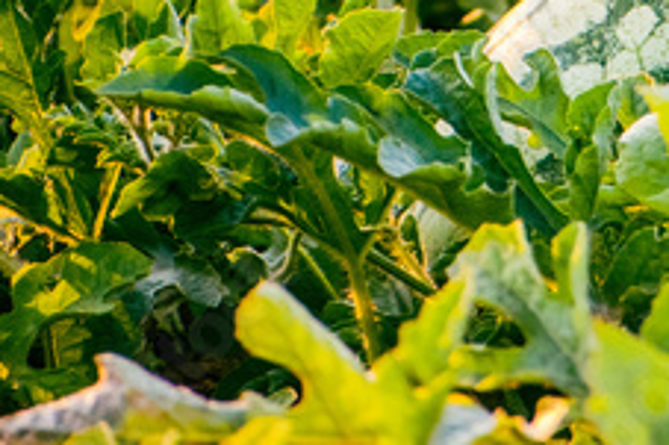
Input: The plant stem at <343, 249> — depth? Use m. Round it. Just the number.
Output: 1.2
